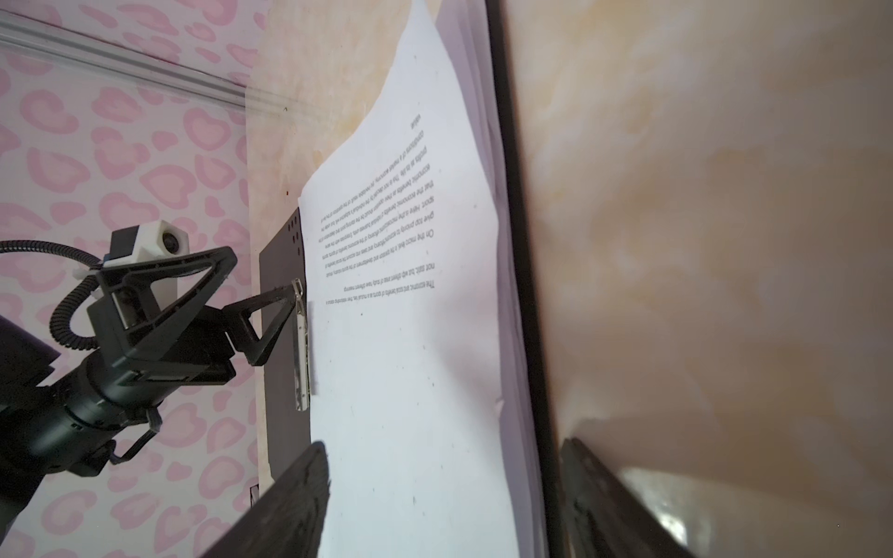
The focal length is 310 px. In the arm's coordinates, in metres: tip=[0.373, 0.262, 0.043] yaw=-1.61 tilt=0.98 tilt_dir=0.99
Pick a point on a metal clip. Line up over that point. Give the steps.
Metal clip: pixel (299, 334)
Going straight down, the gripper lands at: (495, 431)
Gap right in the image ~ -0.235 m
Gap up in the image ~ -0.001 m
Image right, in the arm's axes = (cos(yaw), sin(yaw)) = (cos(-1.61), sin(-1.61)) = (-0.039, -0.999)
Image up, in the arm's axes = (-sin(yaw), cos(yaw)) = (0.999, -0.039)
Move = gap right * image right + gap up * image up = -0.235 * (-0.039, -0.999) + (-0.001) * (0.999, -0.039) = (0.008, 0.235) m
Target = tip + move = (0.373, 0.262) + (0.008, 0.235) = (0.381, 0.497) m
Length of the move = sqrt(0.008**2 + 0.235**2) = 0.235 m
Lined up already (within 0.02 m)? 0.235 >= 0.02, so no
